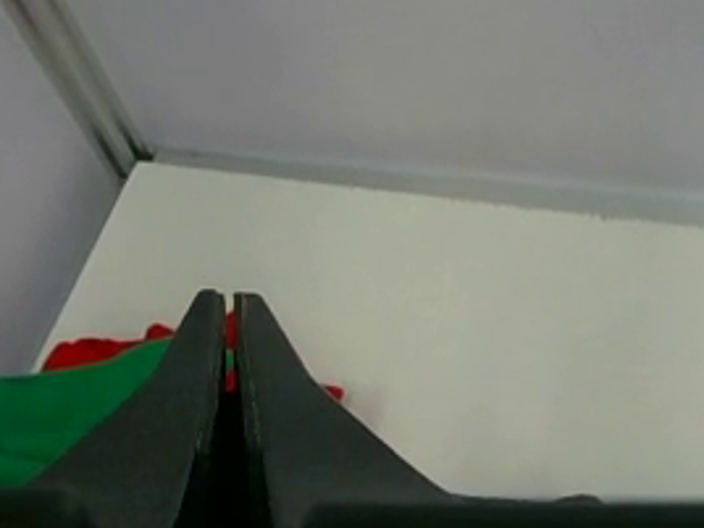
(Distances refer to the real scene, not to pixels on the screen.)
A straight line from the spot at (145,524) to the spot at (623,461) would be 578 mm long.
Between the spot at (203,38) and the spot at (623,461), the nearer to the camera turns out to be the spot at (623,461).
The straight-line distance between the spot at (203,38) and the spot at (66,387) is 258 mm.
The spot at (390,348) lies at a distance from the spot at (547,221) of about 140 mm.
